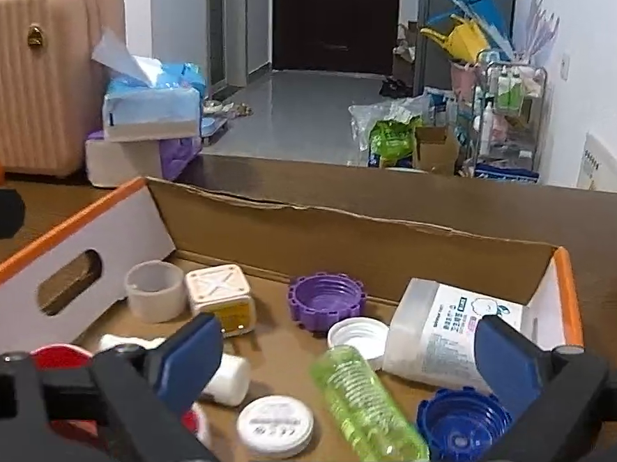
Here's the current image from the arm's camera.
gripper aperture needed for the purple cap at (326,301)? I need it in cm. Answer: Roughly 5.3 centimetres.
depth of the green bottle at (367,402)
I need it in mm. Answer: Depth: 253 millimetres.
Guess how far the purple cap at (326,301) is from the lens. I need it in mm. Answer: That's 354 millimetres.
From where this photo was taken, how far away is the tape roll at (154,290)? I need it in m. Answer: 0.360 metres or so.
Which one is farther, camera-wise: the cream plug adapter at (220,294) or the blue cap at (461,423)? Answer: The cream plug adapter is further away.
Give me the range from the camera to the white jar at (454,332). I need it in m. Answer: I'd say 0.284 metres.
